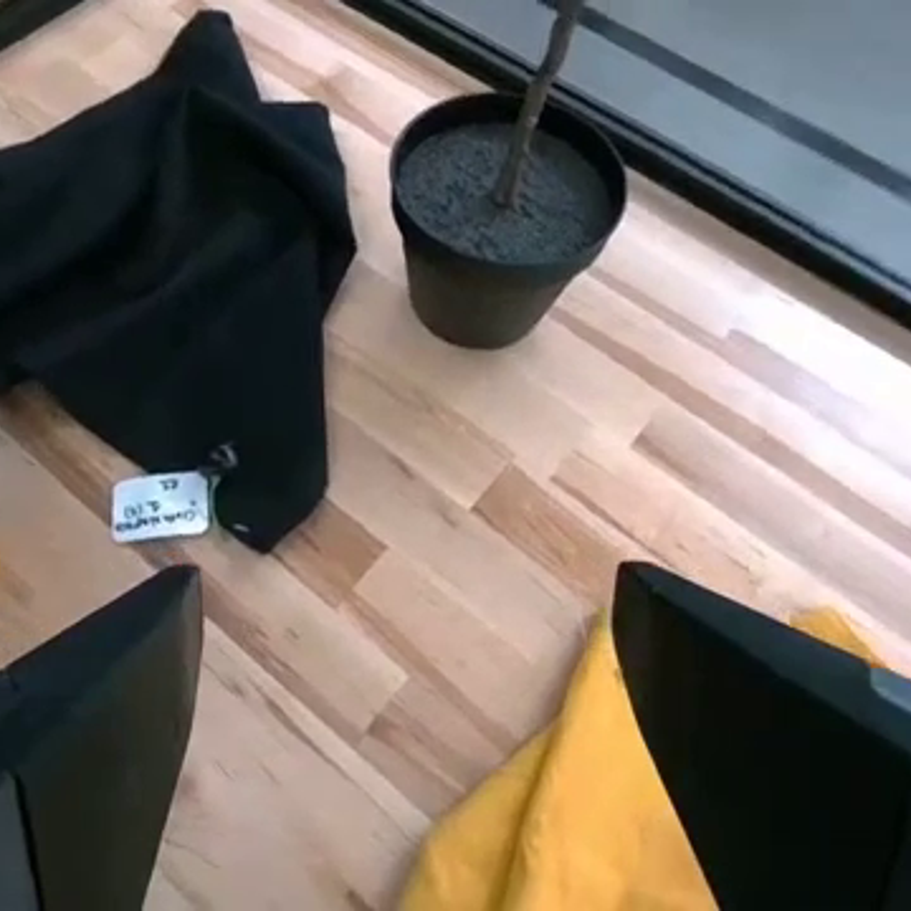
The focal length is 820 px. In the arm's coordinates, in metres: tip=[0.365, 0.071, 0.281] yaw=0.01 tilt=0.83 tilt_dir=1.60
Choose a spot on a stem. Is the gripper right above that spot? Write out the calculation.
Stem: at (540, 77)
Going straight down, the gripper lands at: (376, 792)
Gap right in the image ≈ 0.075 m
Gap up in the image ≈ 0.284 m
Image right, in the arm's axes = (cos(yaw), sin(yaw)) = (cos(0.01), sin(0.01)) = (1.000, 0.010)
Image up, in the arm's axes = (-sin(yaw), cos(yaw)) = (-0.010, 1.000)
Move = gap right × image right + gap up × image up = 0.075 × (1.000, 0.010) + 0.284 × (-0.010, 1.000) = (0.072, 0.285) m
Target = tip + move = (0.365, 0.071) + (0.072, 0.285) = (0.437, 0.356) m
Distance to move = √(0.072² + 0.285²) = 0.294 m
Lined up (within 0.02 m)? 0.294 ≥ 0.02, so no
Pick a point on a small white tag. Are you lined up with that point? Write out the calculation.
Small white tag: at (158, 502)
Going straight down, the gripper lands at: (376, 792)
Gap right in the image ≈ -0.113 m
Gap up in the image ≈ 0.141 m
Image right, in the arm's axes = (cos(yaw), sin(yaw)) = (cos(0.01), sin(0.01)) = (1.000, 0.010)
Image up, in the arm's axes = (-sin(yaw), cos(yaw)) = (-0.010, 1.000)
Move = gap right × image right + gap up × image up = -0.113 × (1.000, 0.010) + 0.141 × (-0.010, 1.000) = (-0.114, 0.140) m
Target = tip + move = (0.365, 0.071) + (-0.114, 0.140) = (0.251, 0.211) m
Distance to move = √((-0.114)² + 0.140²) = 0.181 m
Lined up (within 0.02 m)? 0.181 ≥ 0.02, so no
